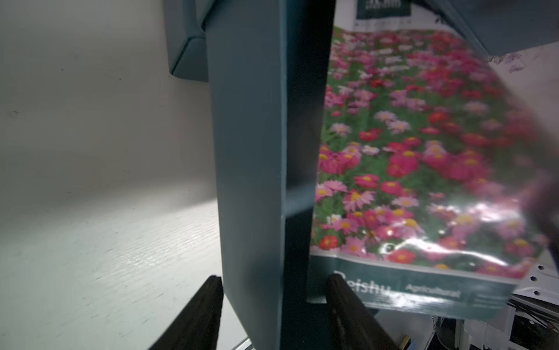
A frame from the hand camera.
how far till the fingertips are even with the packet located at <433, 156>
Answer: 1.7 cm.
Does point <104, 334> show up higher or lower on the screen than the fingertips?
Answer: Lower.
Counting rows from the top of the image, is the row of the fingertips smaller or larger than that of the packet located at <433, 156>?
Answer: Larger.
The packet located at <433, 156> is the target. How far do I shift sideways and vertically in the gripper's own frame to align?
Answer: Right: 6.9 cm, up: 5.5 cm.
